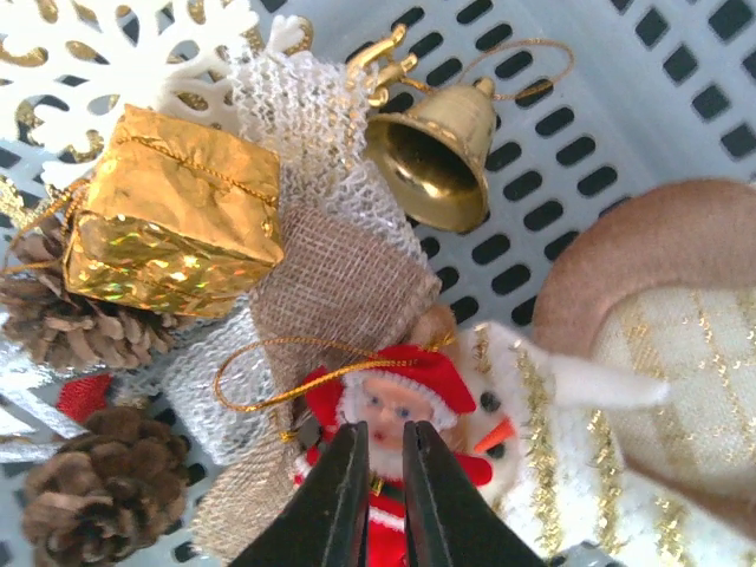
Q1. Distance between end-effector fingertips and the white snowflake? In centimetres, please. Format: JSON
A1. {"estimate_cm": 10.3}

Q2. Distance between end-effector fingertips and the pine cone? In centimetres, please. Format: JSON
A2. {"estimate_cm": 6.6}

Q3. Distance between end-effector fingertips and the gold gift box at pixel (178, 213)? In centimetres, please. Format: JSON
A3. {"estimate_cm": 6.1}

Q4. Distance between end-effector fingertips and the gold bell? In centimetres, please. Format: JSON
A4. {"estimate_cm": 7.1}

